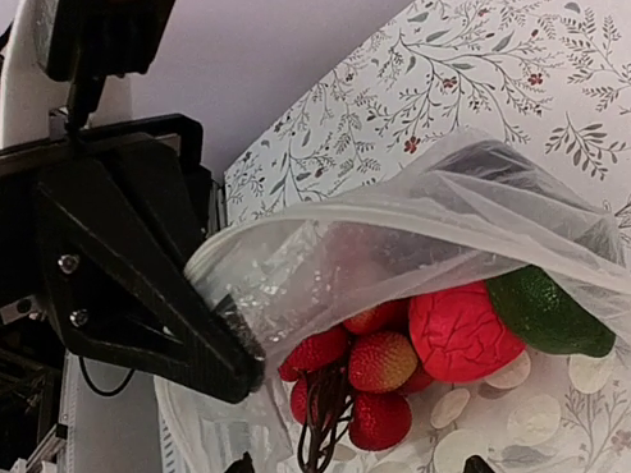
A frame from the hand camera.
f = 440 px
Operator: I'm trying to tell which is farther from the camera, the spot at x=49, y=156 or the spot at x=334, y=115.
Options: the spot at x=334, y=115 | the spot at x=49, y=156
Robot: the spot at x=334, y=115
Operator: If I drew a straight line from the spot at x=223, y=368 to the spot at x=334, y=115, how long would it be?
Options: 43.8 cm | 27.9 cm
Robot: 43.8 cm
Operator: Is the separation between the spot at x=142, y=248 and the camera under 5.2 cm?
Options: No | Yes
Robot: No
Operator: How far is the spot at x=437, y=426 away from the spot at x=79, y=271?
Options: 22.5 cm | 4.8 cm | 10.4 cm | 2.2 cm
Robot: 22.5 cm
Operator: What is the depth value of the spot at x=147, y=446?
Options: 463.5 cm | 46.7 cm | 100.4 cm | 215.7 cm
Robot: 46.7 cm
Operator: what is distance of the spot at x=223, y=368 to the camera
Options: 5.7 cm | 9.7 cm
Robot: 9.7 cm
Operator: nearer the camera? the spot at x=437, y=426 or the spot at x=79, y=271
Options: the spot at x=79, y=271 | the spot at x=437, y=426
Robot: the spot at x=79, y=271
